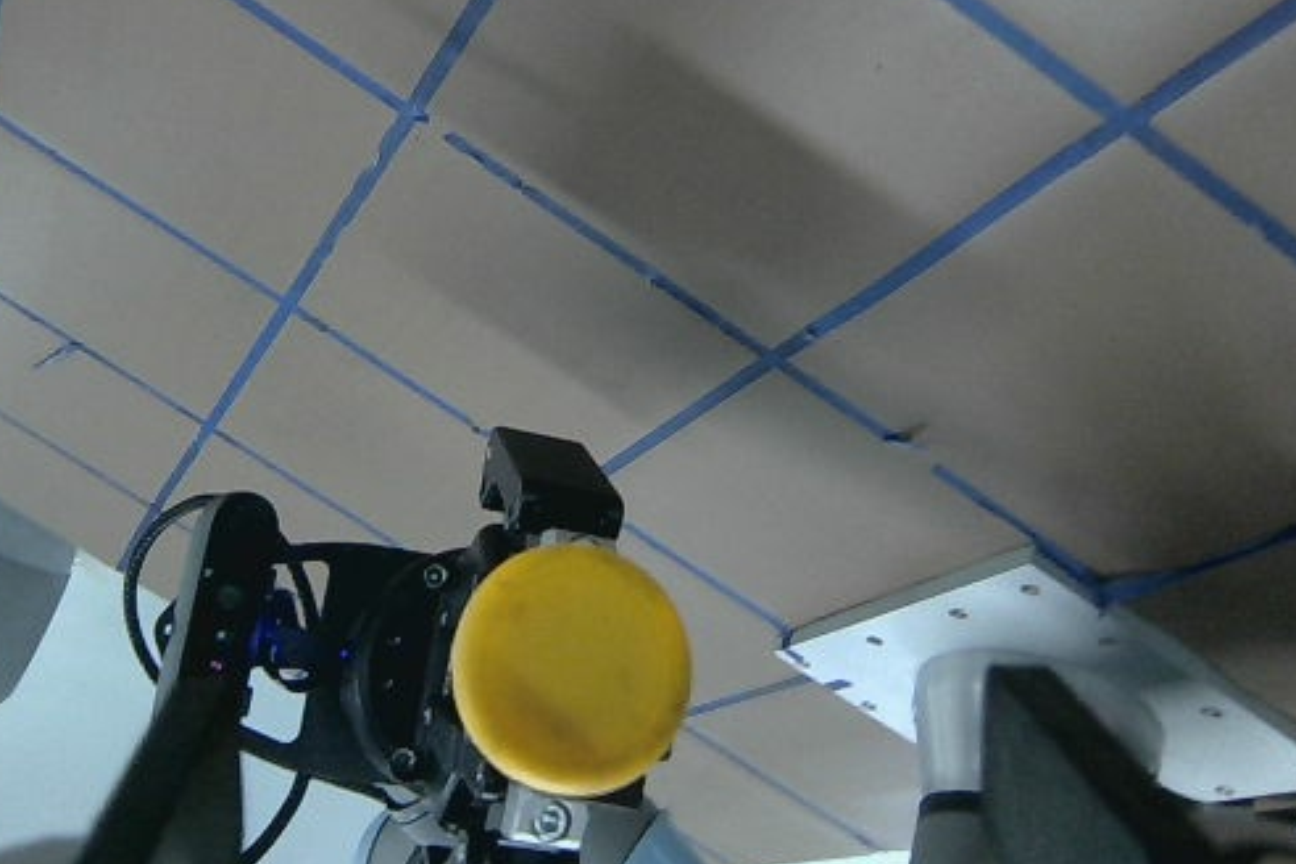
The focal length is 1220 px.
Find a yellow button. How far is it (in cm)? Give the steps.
Position in the image: (570, 654)
Opposite edges: (570, 543), (570, 794)
Span in pixels = 794 - 543 = 251 px
Actual span ≈ 5.6 cm
Depth = focal length · actual span / span in pixels = 1220 · 5.6 / 251 = 27.2 cm
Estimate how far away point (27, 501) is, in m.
1.303
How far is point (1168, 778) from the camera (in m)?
0.789
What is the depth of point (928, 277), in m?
0.582
